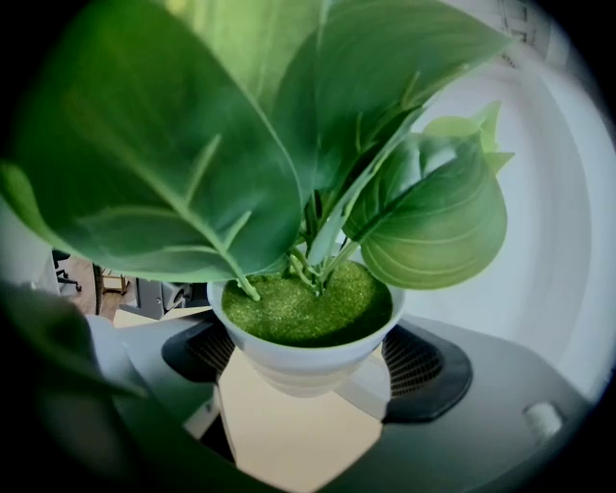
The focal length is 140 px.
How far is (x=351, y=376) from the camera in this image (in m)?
0.224

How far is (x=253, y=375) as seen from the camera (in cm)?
23.5

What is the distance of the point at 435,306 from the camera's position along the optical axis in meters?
0.521

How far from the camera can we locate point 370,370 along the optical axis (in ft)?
0.800

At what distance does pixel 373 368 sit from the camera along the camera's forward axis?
250 millimetres
